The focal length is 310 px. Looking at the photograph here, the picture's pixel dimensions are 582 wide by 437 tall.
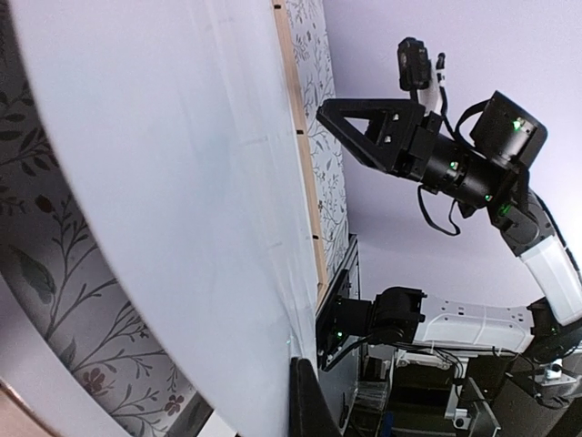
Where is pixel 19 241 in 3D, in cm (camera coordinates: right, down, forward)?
(-11.3, 1.2, 9.6)

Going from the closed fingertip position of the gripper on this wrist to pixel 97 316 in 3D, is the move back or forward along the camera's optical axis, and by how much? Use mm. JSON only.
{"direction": "forward", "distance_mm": 39}

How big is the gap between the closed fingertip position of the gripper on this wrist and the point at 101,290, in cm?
10.6

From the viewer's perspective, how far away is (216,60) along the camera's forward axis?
0.20m

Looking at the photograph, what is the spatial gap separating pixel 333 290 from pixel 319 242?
0.545ft

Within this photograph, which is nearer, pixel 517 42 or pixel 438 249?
pixel 517 42

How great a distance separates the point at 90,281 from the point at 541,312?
55.0cm

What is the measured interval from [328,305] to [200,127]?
1.230ft

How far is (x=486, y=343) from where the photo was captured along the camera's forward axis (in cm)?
38.2

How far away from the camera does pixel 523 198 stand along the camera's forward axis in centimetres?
25.0

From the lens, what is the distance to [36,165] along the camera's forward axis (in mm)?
103

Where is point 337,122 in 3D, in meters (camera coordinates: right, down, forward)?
(0.043, -0.080, 0.262)

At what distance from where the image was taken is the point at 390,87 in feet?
1.69

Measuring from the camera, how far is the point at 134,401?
0.484 feet

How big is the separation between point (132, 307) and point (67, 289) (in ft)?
0.14

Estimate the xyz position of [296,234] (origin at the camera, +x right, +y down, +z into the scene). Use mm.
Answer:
(9, 21, 327)

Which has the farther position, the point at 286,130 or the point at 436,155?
the point at 286,130

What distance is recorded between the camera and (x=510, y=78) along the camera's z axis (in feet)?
1.38

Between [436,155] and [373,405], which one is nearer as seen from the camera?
[436,155]

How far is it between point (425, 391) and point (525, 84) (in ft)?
14.01

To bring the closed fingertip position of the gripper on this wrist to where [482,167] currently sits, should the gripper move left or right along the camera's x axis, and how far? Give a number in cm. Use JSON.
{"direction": "right", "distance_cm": 19.8}

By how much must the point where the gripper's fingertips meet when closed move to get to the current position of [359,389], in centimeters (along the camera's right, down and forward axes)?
(21.0, 46.4, 70.7)

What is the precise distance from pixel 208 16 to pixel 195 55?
1.63 inches

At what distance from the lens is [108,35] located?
11.0 centimetres

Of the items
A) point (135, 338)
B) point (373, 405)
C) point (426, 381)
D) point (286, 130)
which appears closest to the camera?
point (135, 338)

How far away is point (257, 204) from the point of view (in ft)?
0.81

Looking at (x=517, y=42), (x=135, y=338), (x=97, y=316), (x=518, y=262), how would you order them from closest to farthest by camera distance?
(x=97, y=316) < (x=135, y=338) < (x=517, y=42) < (x=518, y=262)
